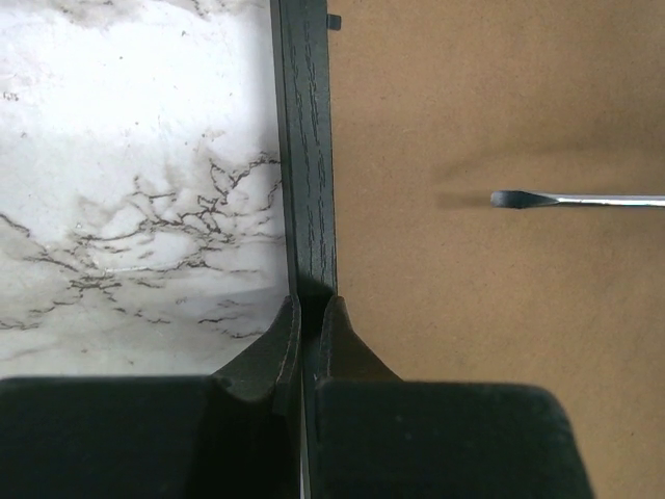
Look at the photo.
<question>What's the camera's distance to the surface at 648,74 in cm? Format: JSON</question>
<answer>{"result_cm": 17.6}</answer>
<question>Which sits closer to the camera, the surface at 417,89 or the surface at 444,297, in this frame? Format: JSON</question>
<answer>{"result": "surface at 417,89"}</answer>
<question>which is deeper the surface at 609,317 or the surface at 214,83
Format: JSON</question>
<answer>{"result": "surface at 609,317"}</answer>
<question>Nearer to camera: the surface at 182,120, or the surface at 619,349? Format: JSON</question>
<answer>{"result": "surface at 182,120"}</answer>
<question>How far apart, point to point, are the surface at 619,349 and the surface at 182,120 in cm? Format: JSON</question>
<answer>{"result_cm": 23.9}</answer>
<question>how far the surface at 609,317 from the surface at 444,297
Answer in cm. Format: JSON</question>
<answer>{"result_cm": 10.2}</answer>
